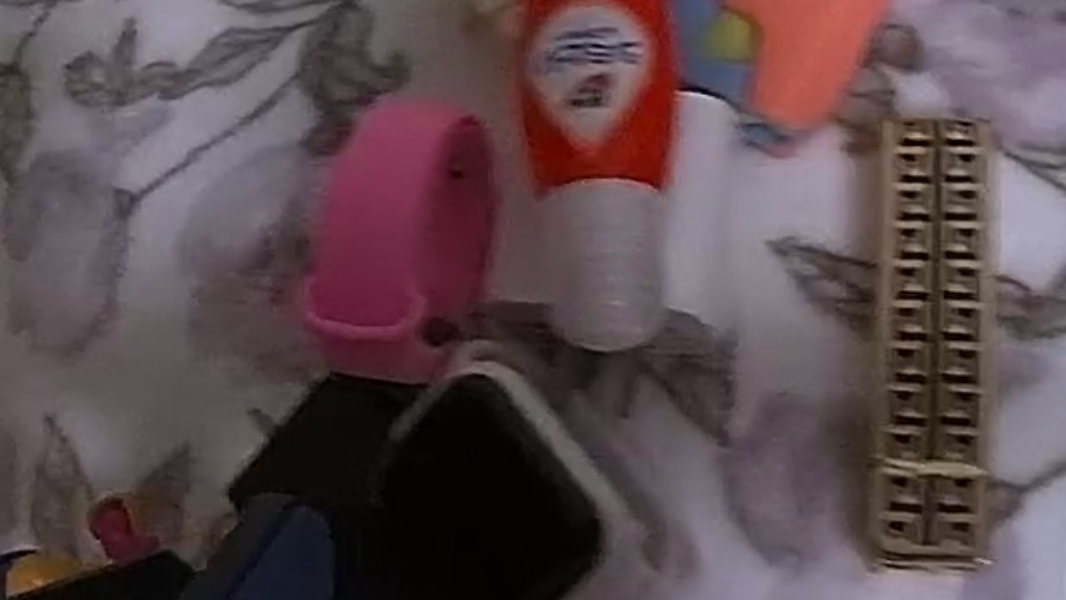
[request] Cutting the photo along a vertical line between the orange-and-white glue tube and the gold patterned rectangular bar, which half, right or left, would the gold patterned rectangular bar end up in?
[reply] Right.
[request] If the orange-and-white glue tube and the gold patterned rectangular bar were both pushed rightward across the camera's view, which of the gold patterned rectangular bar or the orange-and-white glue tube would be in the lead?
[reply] The gold patterned rectangular bar.
